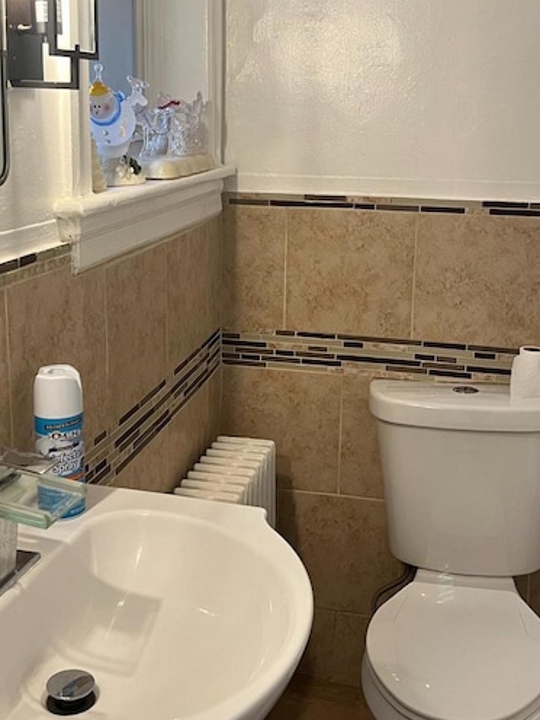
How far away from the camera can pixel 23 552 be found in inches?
45.7

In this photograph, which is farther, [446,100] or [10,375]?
[446,100]

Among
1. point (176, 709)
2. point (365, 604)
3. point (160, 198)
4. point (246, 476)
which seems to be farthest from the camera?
point (365, 604)

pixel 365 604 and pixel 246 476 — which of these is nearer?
pixel 246 476

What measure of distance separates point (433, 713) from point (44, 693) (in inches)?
33.5

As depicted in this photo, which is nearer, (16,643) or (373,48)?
(16,643)

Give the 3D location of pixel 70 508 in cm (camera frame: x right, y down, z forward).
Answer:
(-22, 16, 103)

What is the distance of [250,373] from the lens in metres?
2.27

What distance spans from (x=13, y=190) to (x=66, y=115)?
0.19 metres

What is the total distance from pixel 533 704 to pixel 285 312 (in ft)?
3.15

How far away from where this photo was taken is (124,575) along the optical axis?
1242mm

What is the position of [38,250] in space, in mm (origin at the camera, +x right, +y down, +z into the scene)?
(-325, -154, 1279)

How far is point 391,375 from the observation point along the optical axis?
2182 millimetres

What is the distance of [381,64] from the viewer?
2.00 meters

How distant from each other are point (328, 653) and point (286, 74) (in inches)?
56.0

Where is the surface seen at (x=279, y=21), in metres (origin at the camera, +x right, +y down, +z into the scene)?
(0.02, -0.76, 2.02)

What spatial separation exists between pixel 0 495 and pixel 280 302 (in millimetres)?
1250

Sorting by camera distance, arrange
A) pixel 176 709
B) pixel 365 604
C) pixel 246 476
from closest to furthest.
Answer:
pixel 176 709
pixel 246 476
pixel 365 604

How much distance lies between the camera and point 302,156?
209cm

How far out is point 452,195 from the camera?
204 centimetres

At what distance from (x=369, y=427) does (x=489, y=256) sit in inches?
19.4

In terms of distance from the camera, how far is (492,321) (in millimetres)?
2098

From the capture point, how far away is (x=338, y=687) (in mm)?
2413
